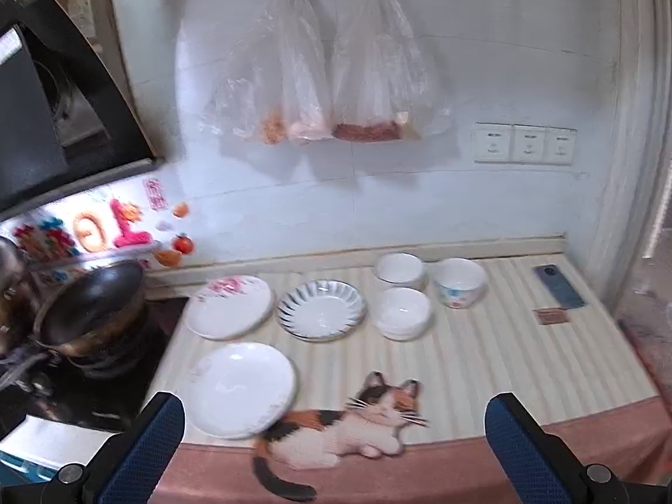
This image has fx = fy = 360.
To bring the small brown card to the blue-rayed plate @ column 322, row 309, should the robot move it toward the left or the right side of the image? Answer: left
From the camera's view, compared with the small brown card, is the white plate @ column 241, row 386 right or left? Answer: left
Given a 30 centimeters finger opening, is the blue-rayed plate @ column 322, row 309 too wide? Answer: no
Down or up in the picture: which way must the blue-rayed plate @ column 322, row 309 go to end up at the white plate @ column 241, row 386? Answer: down
